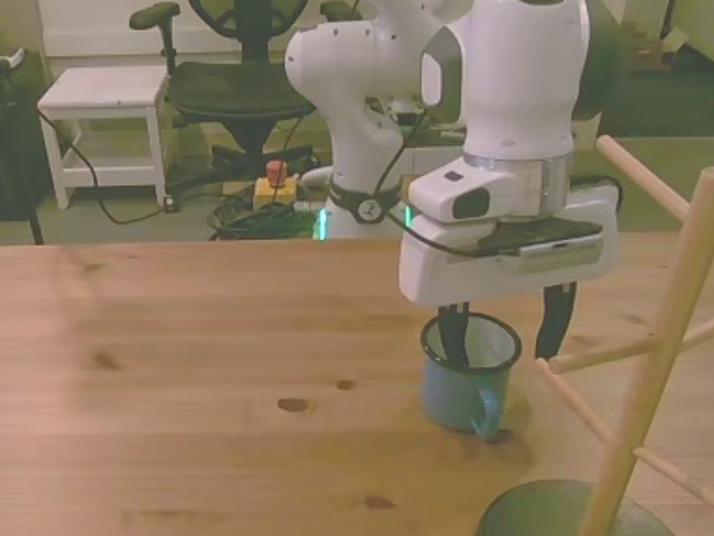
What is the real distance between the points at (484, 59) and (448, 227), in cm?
13.2
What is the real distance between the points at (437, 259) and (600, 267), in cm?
16.1
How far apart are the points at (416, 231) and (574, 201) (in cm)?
14.1
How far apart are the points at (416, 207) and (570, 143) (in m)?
0.129
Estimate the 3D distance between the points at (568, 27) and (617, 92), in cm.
13.9
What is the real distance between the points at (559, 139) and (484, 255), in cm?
11.0
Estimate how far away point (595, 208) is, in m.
0.631
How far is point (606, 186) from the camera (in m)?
0.643
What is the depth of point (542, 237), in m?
0.633
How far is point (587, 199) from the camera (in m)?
0.630
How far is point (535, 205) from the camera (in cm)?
58.7
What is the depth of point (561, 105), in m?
0.562
